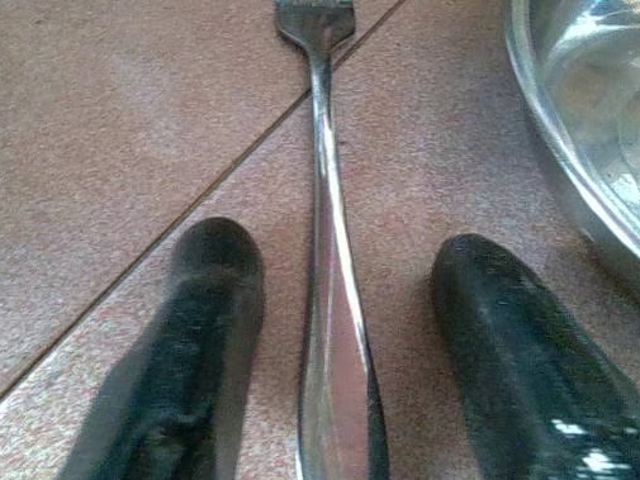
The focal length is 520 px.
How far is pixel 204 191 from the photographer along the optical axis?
0.118 meters

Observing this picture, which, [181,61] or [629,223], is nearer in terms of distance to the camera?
[629,223]

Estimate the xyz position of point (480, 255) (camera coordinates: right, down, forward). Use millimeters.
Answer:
(30, 3, 95)

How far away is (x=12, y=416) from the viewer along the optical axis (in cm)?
9.3

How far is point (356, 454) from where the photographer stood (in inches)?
3.68

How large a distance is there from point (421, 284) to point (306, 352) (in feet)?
0.094

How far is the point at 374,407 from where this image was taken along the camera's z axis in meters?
0.097

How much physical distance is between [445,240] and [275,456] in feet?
0.190

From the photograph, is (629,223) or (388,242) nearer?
(629,223)

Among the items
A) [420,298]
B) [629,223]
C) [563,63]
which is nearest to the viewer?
[629,223]

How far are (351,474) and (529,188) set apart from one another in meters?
0.077

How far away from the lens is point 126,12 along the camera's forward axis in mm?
145

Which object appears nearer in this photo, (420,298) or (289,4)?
(420,298)

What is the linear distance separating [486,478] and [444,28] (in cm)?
12.4

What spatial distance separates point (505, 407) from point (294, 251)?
0.189 feet

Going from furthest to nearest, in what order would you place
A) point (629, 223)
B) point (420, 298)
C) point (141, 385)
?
1. point (420, 298)
2. point (629, 223)
3. point (141, 385)

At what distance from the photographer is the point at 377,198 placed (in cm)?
11.9

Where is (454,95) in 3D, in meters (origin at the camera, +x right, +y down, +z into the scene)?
(0.036, -0.039, 0.136)

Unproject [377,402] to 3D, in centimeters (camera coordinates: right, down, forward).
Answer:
(1.1, 3.1, 9.8)

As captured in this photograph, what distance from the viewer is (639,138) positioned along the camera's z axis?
12.8 cm

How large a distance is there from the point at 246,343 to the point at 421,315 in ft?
0.124

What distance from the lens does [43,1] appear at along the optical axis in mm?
144

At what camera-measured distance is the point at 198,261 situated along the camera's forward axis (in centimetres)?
10.2
